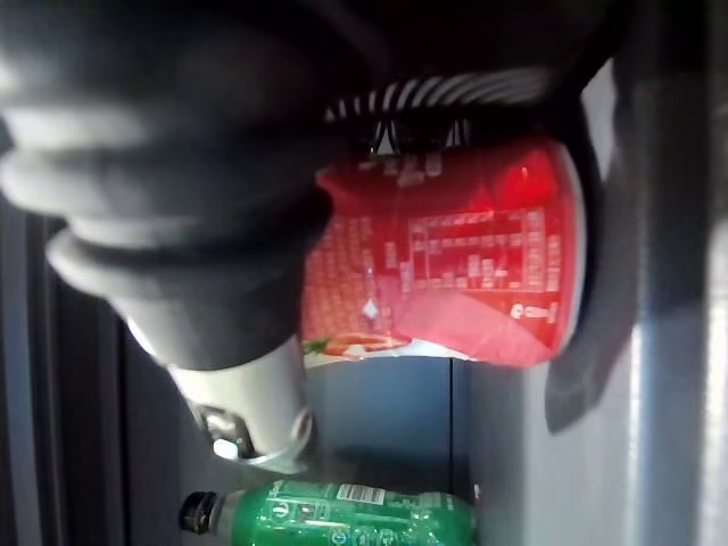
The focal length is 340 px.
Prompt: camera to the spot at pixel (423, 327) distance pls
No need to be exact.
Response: Close to 0.09 m.

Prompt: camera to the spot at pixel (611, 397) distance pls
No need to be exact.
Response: Close to 0.07 m.

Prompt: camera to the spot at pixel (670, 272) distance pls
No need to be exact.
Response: Close to 0.05 m.

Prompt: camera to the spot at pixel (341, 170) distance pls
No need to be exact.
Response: Close to 0.09 m.

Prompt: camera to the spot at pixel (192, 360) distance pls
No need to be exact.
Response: Close to 0.07 m.

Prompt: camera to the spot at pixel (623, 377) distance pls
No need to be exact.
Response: Close to 0.06 m.

